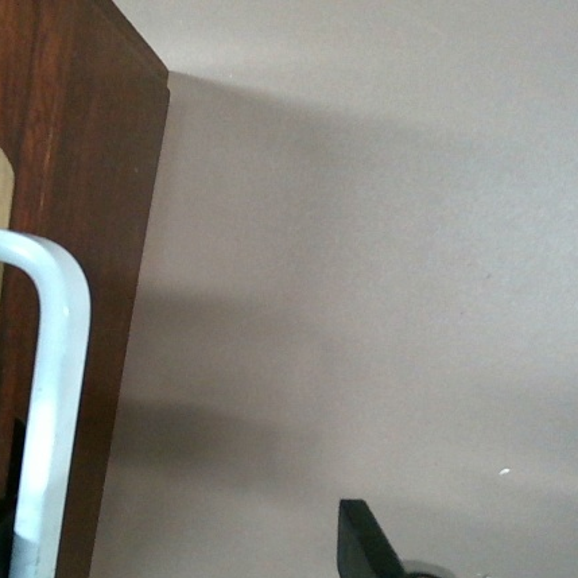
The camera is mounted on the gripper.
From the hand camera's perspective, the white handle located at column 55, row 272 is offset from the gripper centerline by 0.079 meters up.
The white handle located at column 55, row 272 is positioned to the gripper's left.
